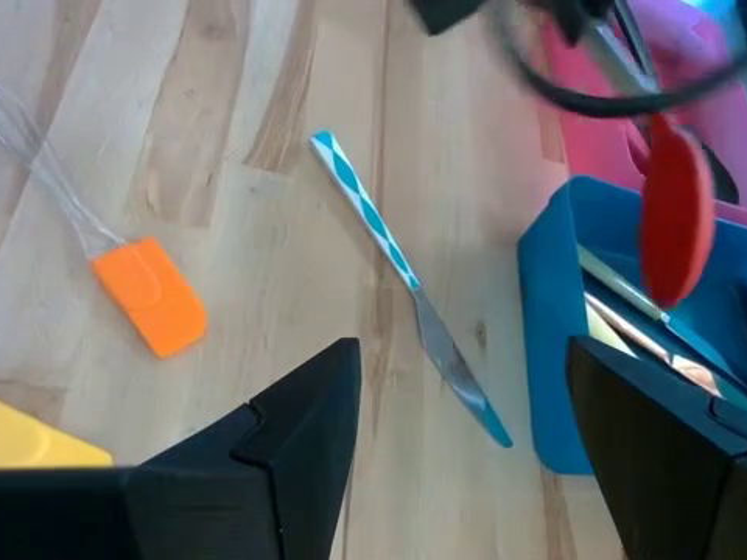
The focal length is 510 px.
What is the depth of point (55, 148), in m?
0.264
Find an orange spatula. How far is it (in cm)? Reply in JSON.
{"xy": [142, 280], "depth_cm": 24.9}
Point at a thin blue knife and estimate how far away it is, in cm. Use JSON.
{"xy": [436, 339], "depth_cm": 31.2}
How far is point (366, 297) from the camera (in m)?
0.305
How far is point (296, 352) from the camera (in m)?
0.274
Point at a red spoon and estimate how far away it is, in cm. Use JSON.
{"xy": [679, 203], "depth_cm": 25.1}
